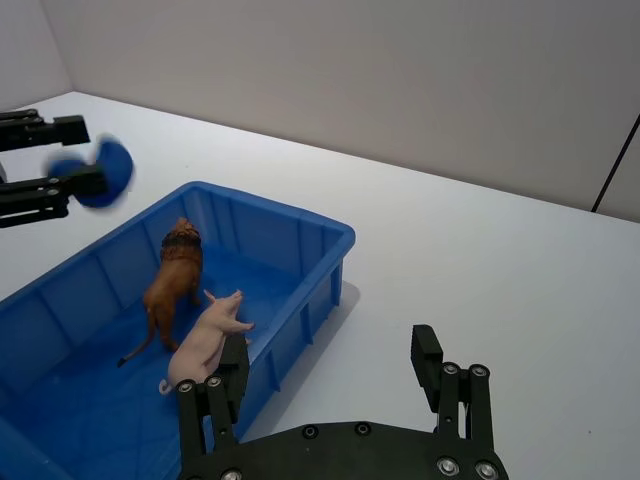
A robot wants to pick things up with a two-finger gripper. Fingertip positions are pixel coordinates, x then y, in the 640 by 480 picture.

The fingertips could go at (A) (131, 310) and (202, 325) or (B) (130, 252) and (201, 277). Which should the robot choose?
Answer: A

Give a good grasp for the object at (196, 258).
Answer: [[149, 271], [209, 275]]

